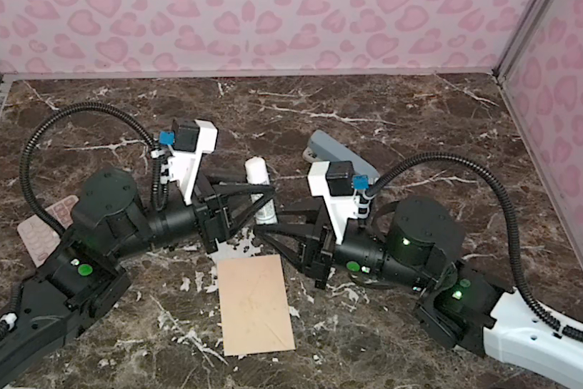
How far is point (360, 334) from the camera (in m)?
0.859
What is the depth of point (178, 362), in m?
0.837
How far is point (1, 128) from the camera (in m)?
1.143
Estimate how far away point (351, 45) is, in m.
1.221
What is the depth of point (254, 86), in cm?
121.1
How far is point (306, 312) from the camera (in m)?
0.884
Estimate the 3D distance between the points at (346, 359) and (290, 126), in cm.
47.5
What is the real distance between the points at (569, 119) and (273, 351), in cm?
74.1
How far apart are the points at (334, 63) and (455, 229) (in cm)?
75.0
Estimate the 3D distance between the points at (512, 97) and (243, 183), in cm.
90.1
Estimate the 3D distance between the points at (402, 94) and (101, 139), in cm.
67.0
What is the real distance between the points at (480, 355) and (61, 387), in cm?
59.8
